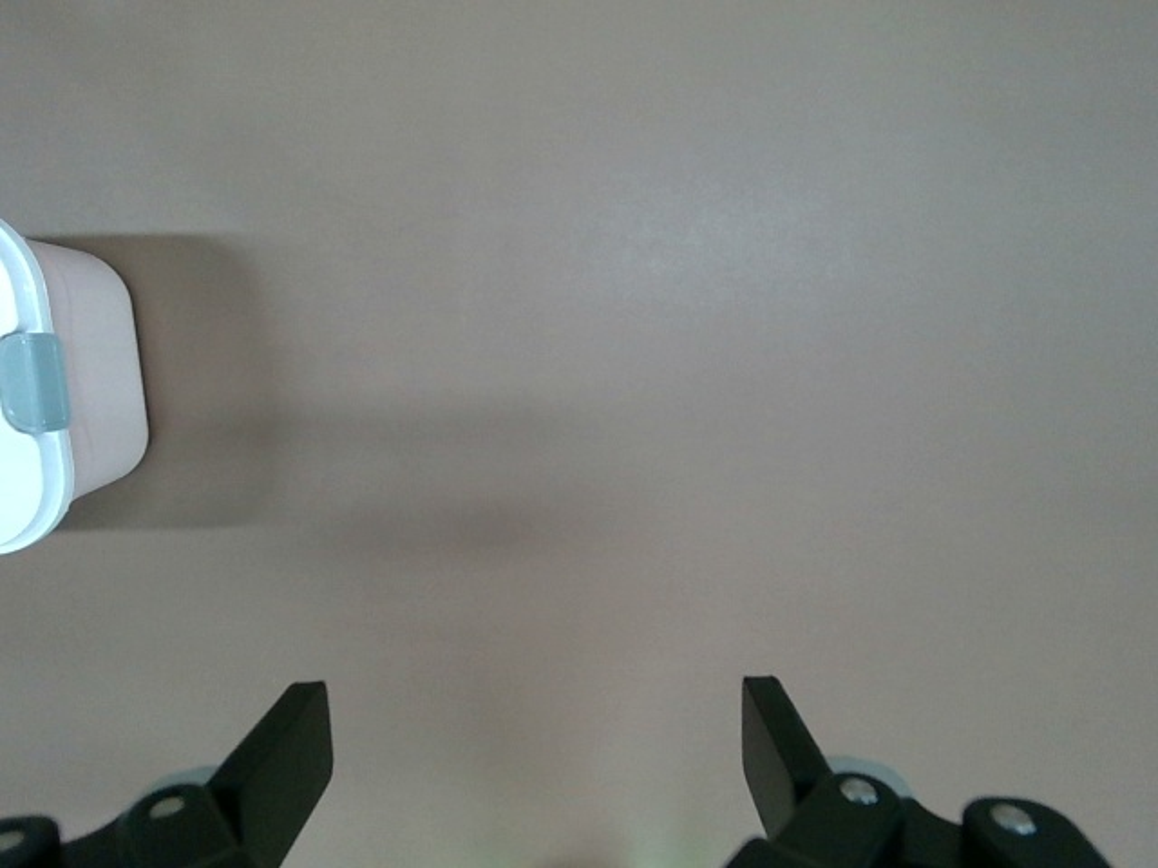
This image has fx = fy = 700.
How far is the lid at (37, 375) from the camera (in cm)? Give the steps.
True size ≈ 19.1 cm
Endpoints: (37, 261), (37, 539)
Apparent size = 539 − 261 = 278 px
Depth = focal length × true size / apparent size = 700 × 19.1 / 278 = 48.1 cm
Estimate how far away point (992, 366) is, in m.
0.591
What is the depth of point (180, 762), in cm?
67.4
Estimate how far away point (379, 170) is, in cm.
57.4
